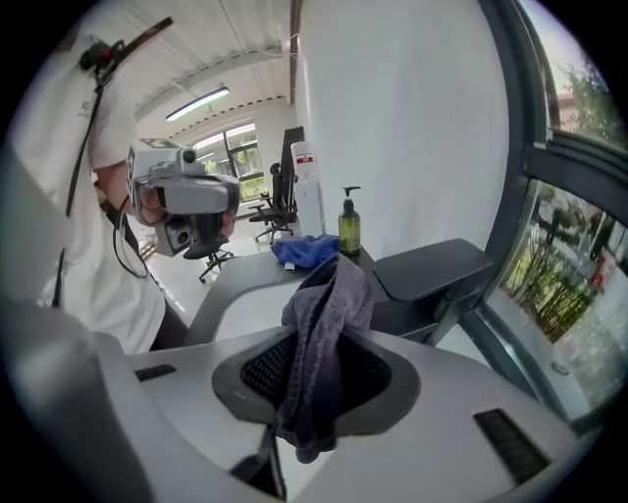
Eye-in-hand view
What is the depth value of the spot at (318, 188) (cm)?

The spot at (318, 188) sits about 171.2 cm away.

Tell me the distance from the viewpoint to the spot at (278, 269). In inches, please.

The spot at (278, 269) sits about 16.5 in away.

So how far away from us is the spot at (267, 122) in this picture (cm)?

Approximately 271.3 cm.

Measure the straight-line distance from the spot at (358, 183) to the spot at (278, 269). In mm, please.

About 493 mm apart.

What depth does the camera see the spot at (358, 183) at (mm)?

599 mm from the camera.

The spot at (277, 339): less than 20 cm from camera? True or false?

True

